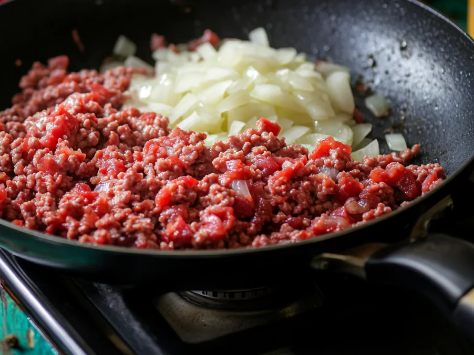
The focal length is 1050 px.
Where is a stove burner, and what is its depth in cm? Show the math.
Location: (233, 310)
Opposite edges: (163, 317), (323, 300)
Size in pixels = sqrt((323 - 163)**2 + (317 - 300)**2) = 161 px
Real size ~ 7.0 cm
Distance from the camera = focal length * real size / size in pixels = 1050 * 7.0 / 161 = 45.7 cm
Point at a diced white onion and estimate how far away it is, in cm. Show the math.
Location: (249, 92)
Opposite edges: (114, 64), (387, 111)
Size in pixels = sqrt((387 - 114)**2 + (111 - 64)**2) = 277 px
Real size ~ 14.6 cm
Distance from the camera = focal length * real size / size in pixels = 1050 * 14.6 / 277 = 55.3 cm
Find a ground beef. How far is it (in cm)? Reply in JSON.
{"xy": [161, 173], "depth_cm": 47.5}
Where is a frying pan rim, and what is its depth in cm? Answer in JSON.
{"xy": [195, 253], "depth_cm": 40.3}
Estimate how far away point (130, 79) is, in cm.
58.4
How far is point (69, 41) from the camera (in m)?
0.613
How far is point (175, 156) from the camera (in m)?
0.483
